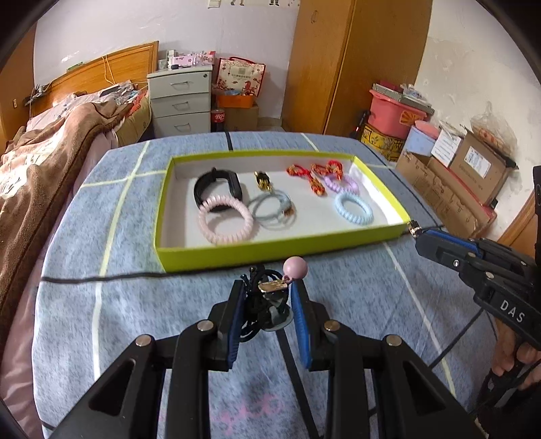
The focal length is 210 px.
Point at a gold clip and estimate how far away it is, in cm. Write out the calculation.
Location: (263, 181)
Endpoints: (260, 171), (266, 191)
Span in the image = sqrt((266 - 260)**2 + (191 - 171)**2) = 21 px
Physical span ~ 2.6 cm
Distance = focal length * physical span / span in the image = 210 * 2.6 / 21 = 26.0 cm
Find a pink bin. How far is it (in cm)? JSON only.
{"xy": [394, 110], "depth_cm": 75.4}
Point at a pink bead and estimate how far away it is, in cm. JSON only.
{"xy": [295, 267], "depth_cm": 12.3}
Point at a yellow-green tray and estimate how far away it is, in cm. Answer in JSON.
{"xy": [271, 248], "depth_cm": 17.2}
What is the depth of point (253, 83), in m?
1.258
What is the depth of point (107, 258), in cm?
16.2
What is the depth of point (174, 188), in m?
0.237
